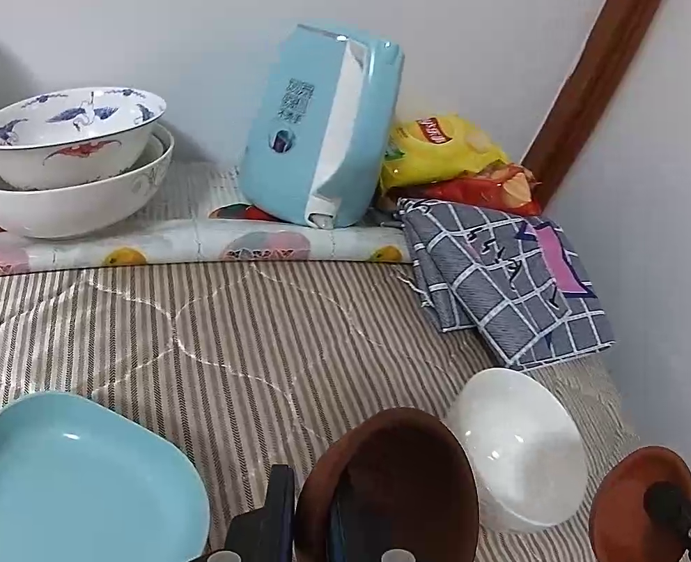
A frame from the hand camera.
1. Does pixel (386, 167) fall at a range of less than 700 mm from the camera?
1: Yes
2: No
1
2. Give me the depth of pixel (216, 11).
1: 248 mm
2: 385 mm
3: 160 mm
2
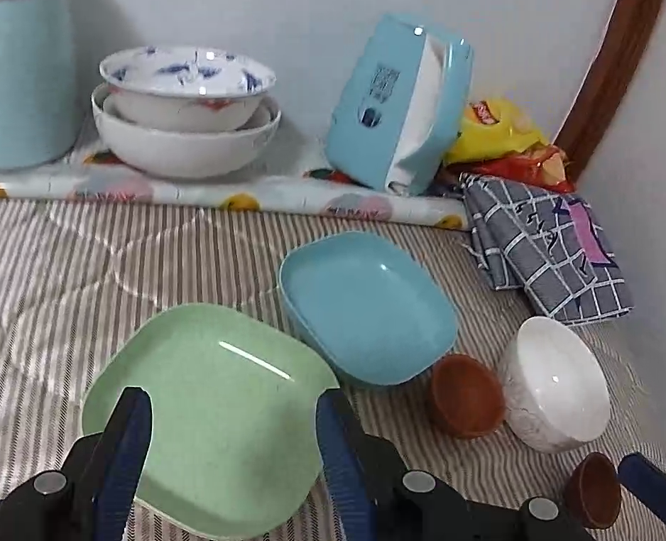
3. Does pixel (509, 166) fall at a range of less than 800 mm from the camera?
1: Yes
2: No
1
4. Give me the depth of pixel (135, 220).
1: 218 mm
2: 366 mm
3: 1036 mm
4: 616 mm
2
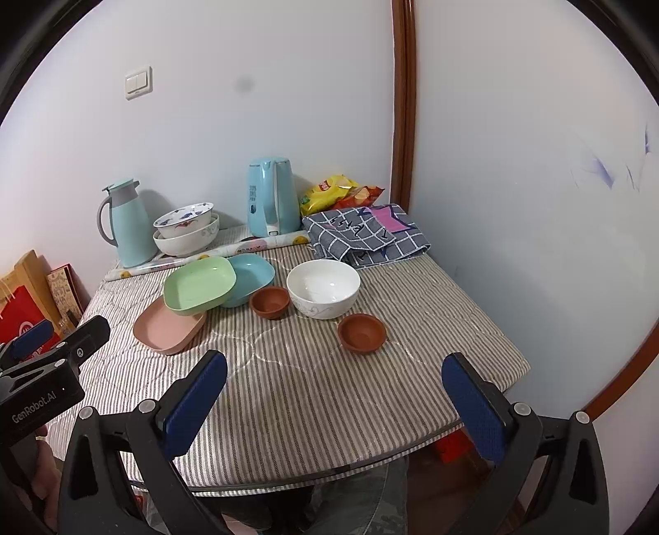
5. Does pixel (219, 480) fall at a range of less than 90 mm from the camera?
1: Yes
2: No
2
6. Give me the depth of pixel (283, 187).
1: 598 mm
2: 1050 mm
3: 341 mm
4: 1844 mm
1
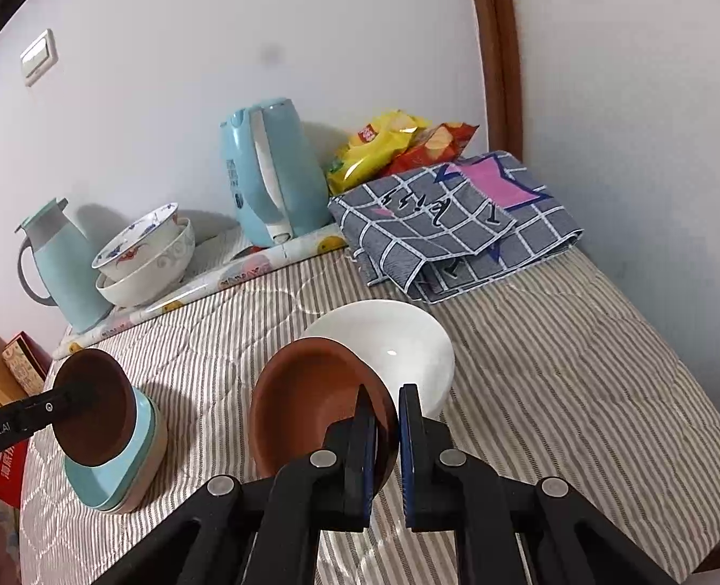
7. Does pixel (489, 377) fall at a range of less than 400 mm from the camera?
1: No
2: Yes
2
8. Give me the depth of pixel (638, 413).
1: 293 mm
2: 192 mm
2
